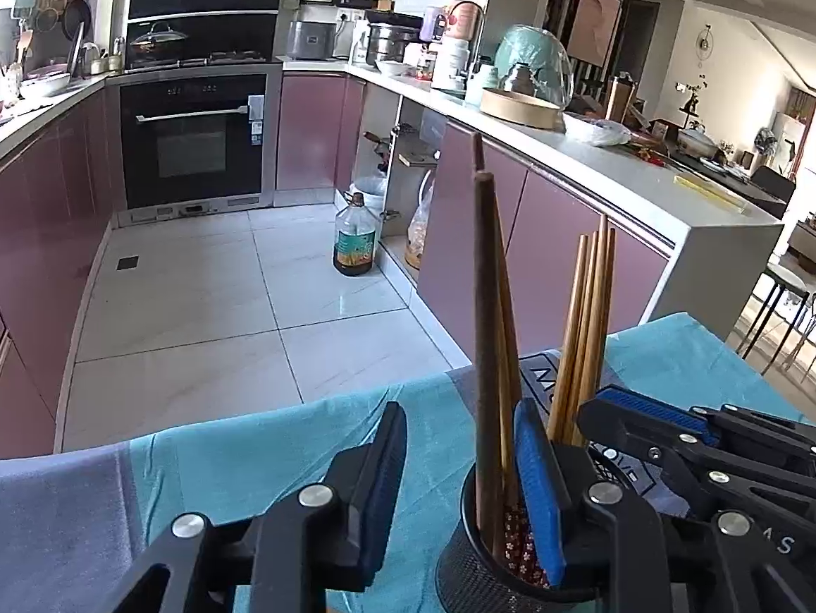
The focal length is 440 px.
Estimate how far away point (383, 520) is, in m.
0.080
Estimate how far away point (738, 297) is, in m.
1.026
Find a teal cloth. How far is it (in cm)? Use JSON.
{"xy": [221, 469], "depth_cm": 27.0}
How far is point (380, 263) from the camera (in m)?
1.890
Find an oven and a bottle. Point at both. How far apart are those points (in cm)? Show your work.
Oven: at (198, 128), depth ≈ 175.4 cm
Bottle: at (354, 250), depth ≈ 177.5 cm
Difference in the image plane ≈ 107.7 cm
Depth difference = 177.5 − 175.4 = 2.1 cm
Distance = √(difference in the image plane² + depth difference²) = √(107.7² + 2.1²) = 107.7 cm
